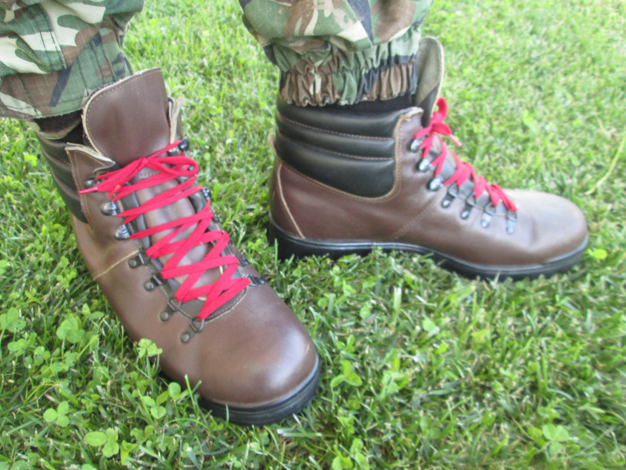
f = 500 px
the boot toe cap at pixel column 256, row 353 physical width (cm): 8.5
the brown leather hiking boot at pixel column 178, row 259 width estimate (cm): 9.9
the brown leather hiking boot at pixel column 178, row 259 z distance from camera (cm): 37.9
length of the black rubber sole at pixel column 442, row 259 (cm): 29.8
